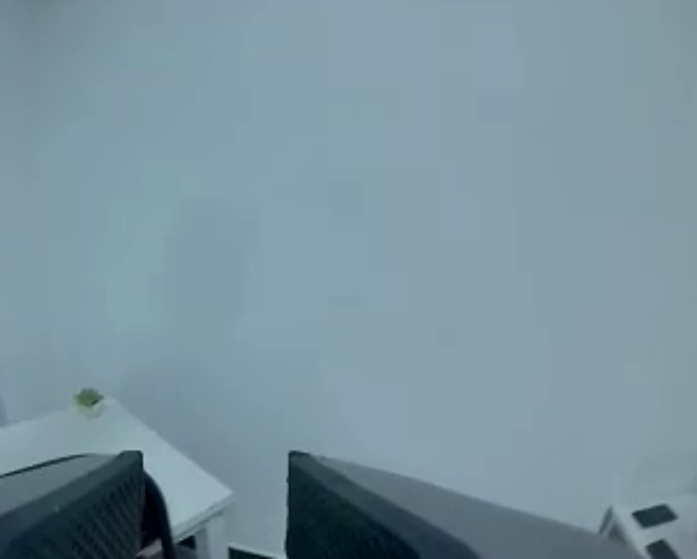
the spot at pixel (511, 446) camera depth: 978 mm.
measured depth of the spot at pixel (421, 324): 946 mm.
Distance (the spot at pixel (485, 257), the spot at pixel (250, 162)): 659 mm.
